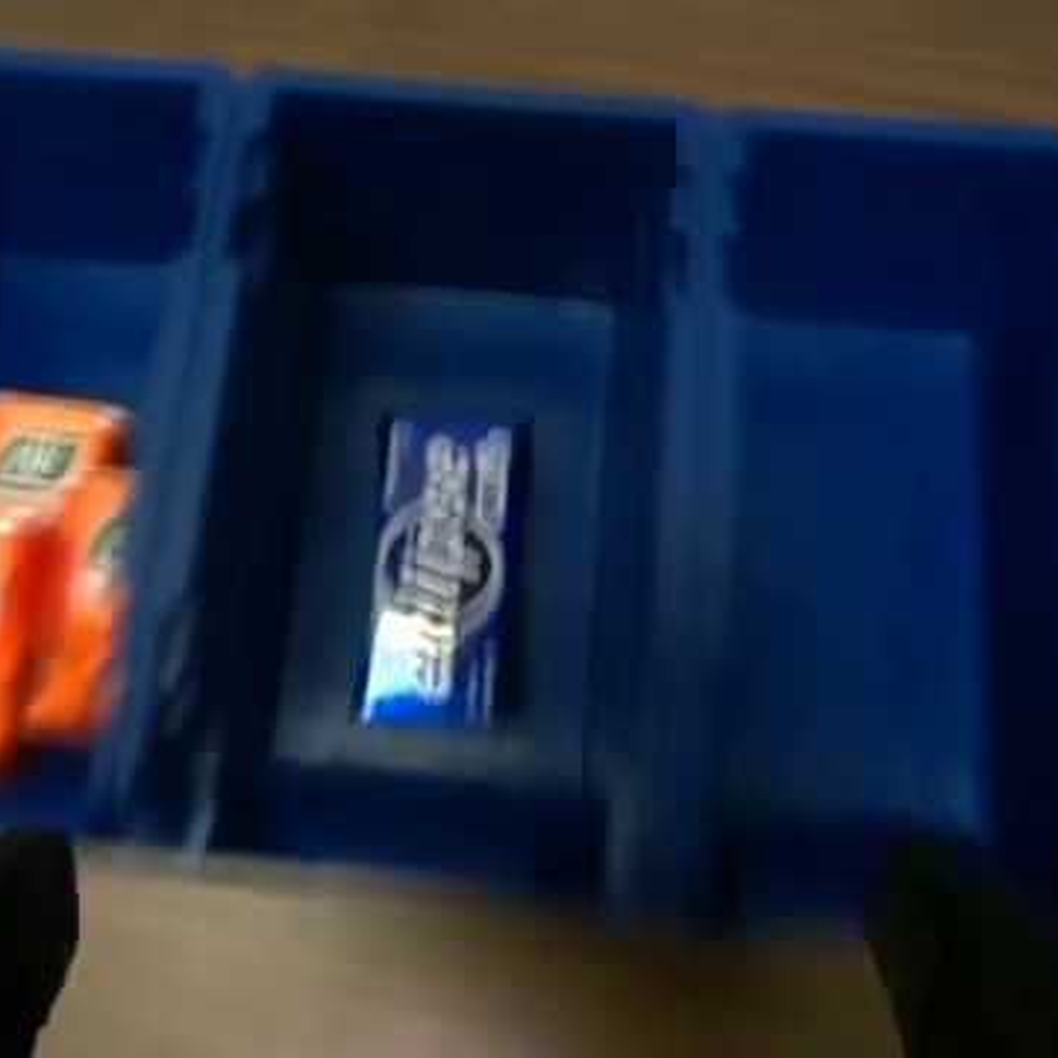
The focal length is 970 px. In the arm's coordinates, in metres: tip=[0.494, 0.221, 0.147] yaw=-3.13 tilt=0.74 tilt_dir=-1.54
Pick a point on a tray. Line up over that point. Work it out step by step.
Tray: pixel (680, 442)
Where the gripper would land: (494, 799)
Gap right in the image: about 0.034 m
Gap up in the image: about 0.069 m
Image right, in the arm's axes = (cos(yaw), sin(yaw)) = (cos(-3.13), sin(-3.13)) = (-1.000, -0.012)
Image up, in the arm's axes = (-sin(yaw), cos(yaw)) = (0.012, -1.000)
Move = gap right * image right + gap up * image up = 0.034 * (-1.000, -0.012) + 0.069 * (0.012, -1.000) = (-0.033, -0.069) m
Goal = tip + move = (0.494, 0.221) + (-0.033, -0.069) = (0.461, 0.152) m
Distance to move = sqrt((-0.033)^2 + (-0.069)^2) = 0.076 m
Lined up to begin with (within 0.02 m)? 0.076 >= 0.02, so no
